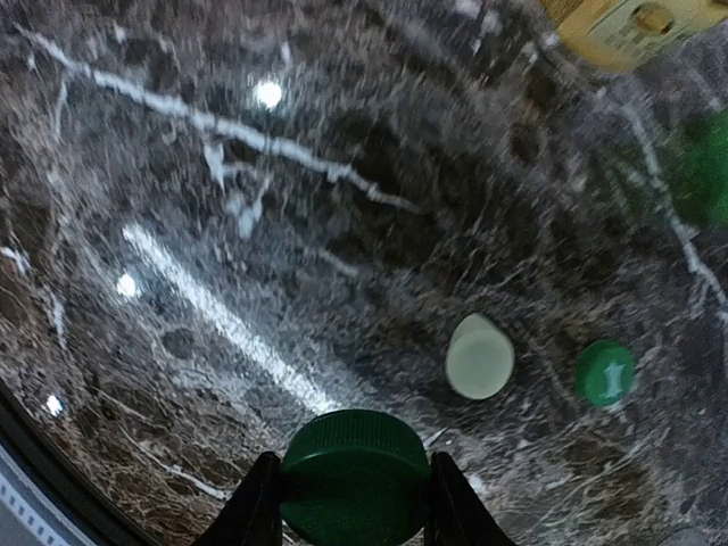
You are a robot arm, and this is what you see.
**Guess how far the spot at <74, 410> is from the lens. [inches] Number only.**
6.8

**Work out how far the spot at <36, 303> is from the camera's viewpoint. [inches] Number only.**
6.6

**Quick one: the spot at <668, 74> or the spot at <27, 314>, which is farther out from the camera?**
spot at <27, 314>

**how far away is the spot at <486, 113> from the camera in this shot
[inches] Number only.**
5.8

